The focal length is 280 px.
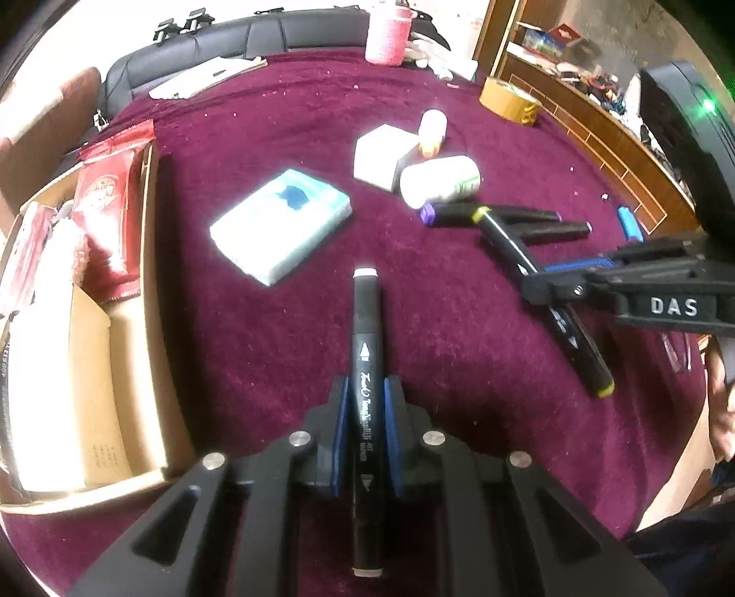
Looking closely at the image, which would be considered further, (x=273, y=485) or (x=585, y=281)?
(x=585, y=281)

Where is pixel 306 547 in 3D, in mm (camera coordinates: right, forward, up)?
(-28, 93, -109)

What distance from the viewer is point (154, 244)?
15.8 cm

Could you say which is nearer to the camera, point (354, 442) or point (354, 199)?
point (354, 442)

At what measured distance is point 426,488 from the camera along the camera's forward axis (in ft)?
0.20

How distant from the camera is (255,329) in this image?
142 millimetres

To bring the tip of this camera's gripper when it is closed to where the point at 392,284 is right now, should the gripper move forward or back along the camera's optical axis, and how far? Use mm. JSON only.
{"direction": "forward", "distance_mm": 34}

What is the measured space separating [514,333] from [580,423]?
8.0 cm

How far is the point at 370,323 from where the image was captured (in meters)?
0.12

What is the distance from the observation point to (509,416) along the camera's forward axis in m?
0.13

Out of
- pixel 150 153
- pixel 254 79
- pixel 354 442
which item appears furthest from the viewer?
pixel 254 79

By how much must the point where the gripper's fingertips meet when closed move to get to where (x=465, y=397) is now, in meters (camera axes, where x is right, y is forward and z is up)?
(0.053, 0.008, -0.012)

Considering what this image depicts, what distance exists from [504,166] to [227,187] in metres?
0.28

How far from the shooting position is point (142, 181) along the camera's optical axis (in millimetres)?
146

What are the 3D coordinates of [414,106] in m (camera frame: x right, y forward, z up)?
(0.064, 0.305, 0.274)

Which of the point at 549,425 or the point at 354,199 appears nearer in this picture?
the point at 549,425

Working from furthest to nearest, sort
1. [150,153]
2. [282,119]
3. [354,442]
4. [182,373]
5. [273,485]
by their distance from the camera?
[282,119] → [150,153] → [182,373] → [354,442] → [273,485]

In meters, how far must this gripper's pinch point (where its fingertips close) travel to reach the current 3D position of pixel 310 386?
0.03

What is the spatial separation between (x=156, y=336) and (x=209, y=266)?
0.199ft

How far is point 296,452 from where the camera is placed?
0.229 feet

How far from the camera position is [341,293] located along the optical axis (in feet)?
0.52

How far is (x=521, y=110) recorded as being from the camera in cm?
33.4

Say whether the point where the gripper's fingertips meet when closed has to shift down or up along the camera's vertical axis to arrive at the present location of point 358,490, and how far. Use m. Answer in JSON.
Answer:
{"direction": "down", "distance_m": 0.030}

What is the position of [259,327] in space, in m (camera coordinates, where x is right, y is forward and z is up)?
(-0.057, 0.143, -0.009)

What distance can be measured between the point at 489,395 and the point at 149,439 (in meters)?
0.18

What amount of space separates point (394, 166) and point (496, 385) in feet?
0.52

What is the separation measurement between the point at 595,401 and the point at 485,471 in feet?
0.50
